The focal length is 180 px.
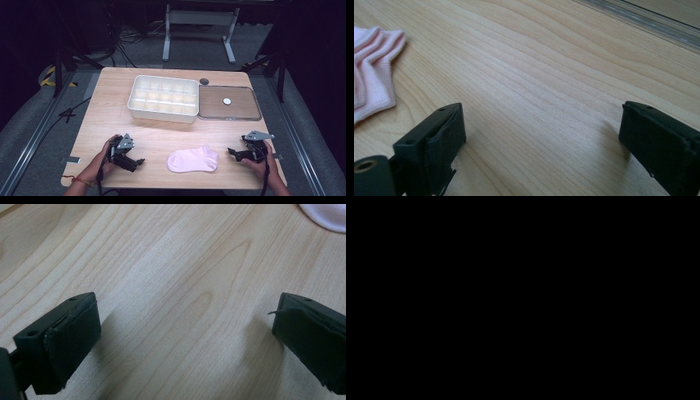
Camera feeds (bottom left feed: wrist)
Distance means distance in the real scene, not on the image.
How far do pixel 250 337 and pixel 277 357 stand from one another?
0.052ft

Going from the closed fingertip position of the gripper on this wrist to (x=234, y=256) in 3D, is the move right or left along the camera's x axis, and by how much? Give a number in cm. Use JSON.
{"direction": "right", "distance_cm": 3.0}

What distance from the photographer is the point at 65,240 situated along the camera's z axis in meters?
0.12

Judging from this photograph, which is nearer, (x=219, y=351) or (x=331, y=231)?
(x=219, y=351)

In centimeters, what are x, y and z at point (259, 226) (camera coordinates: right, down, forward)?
(6.1, -5.4, 12.5)

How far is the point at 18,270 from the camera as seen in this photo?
0.359ft

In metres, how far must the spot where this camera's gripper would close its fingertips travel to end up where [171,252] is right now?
0.04

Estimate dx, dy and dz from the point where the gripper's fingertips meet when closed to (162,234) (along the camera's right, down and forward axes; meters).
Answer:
(-0.017, -0.048, 0.009)

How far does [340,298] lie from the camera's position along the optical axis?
10.3cm

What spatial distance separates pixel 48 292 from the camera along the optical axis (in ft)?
0.34

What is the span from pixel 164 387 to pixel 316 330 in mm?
67

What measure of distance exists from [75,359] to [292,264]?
0.13 m

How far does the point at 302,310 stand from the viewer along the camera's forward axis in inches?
2.72

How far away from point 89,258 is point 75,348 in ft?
0.22

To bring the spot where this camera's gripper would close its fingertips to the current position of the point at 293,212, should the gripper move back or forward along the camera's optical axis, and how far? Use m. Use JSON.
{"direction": "forward", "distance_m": 0.018}

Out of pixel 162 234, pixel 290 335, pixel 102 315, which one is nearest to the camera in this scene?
pixel 290 335

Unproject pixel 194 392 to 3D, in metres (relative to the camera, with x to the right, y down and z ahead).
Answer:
(0.010, 0.043, 0.084)

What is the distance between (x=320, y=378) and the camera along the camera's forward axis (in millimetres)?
64

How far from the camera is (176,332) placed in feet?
0.31

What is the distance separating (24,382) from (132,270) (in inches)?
2.92

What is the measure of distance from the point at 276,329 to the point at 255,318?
0.037ft

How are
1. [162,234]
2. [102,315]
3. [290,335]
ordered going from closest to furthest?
[290,335] → [102,315] → [162,234]

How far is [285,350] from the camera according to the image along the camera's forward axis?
3.62 inches

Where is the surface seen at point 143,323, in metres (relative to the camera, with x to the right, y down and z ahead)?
(-0.016, 0.012, 0.097)

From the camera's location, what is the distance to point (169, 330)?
0.10 metres
